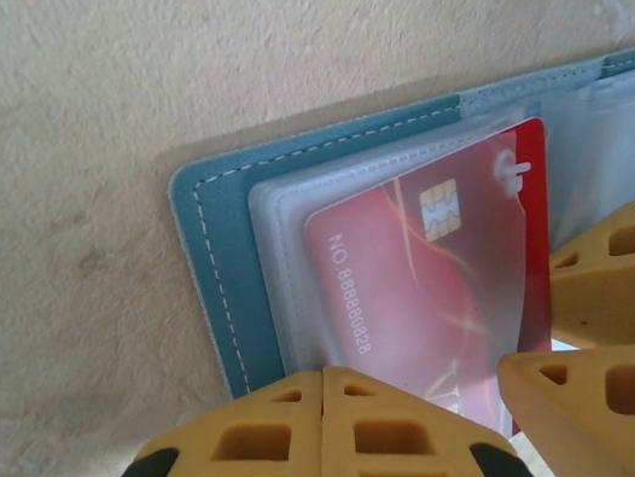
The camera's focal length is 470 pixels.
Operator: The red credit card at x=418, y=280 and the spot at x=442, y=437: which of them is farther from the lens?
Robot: red credit card at x=418, y=280
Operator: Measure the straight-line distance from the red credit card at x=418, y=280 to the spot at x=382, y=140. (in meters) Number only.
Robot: 0.028
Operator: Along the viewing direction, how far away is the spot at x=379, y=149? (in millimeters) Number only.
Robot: 87
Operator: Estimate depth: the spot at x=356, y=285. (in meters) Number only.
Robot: 0.088
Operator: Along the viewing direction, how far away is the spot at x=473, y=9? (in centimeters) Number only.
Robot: 9.1
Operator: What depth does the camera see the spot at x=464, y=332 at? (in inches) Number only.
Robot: 4.1
